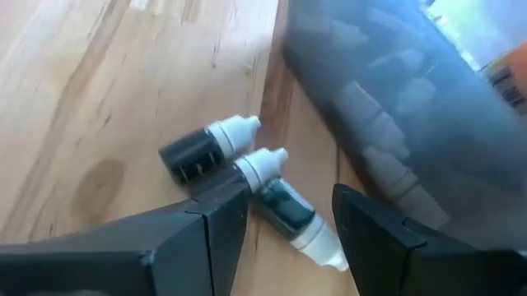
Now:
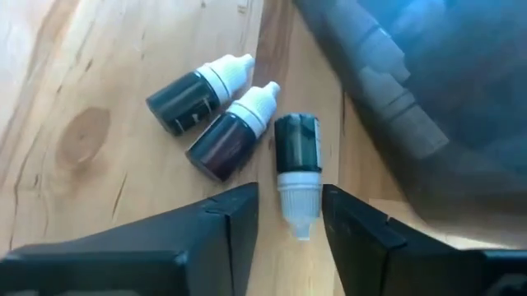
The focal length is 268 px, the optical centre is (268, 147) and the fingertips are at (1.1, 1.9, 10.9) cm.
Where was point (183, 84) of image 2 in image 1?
[192, 139]
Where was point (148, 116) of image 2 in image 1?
[159, 168]
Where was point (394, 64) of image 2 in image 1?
[396, 145]
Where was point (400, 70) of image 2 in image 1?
[401, 150]
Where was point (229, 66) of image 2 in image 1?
[235, 125]
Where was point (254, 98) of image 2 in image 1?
[258, 157]
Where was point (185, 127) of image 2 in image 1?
[189, 176]
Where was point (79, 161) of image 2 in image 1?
[93, 209]
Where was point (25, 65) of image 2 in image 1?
[49, 119]
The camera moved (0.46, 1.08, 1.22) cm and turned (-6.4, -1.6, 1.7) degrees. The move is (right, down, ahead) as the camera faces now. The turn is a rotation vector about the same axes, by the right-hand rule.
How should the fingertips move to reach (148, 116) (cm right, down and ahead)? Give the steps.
In image 1: (159, 168)
Lens distortion: small
Corrected for the turn = (159, 168) rotated by (6.4, 1.6, -1.7) degrees = (168, 141)
Disparity in y = 141 − 116 = 25 px
Pixels from centre = 141 − 147 = -6 px
Depth = (focal length × move down − pixels from centre × move ahead) / disparity = (268 × 1.08 − (-6) × 1.22) / 25 = (289.44 − (-7.32)) / 25 = 296.76 / 25 = 11.9 cm
Right of the camera = (x − centre x) × depth / focal length = (148 − 268) × 11.9 / 268 = -5.3 cm
Down from the camera = (y − centre y) × depth / focal length = (116 − 147) × 11.9 / 268 = -1.4 cm
From the fingertips = (right, down, depth) − fingertips = (-5.3, -1.4, 11.9) − (1.1, 1.9, 10.9) = (-6.4, -3.3, 1.0) cm
Between the fingers? no
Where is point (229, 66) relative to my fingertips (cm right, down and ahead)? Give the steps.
In image 1: (235, 125)
Lens distortion: small
Corrected for the turn = (235, 125) rotated by (6.4, 1.6, -1.7) degrees = (241, 95)
Disparity in y = 95 − 66 = 29 px
Pixels from centre = 95 − 147 = -52 px
Depth = (focal length × move down − pixels from centre × move ahead) / disparity = (268 × 1.08 − (-52) × 1.22) / 29 = (289.44 − (-63.44)) / 29 = 352.88 / 29 = 12.2 cm
Right of the camera = (x − centre x) × depth / focal length = (229 − 268) × 12.2 / 268 = -1.8 cm
Down from the camera = (y − centre y) × depth / focal length = (66 − 147) × 12.2 / 268 = -3.7 cm
From the fingertips = (right, down, depth) − fingertips = (-1.8, -3.7, 12.2) − (1.1, 1.9, 10.9) = (-2.9, -5.6, 1.3) cm
Between the fingers? no
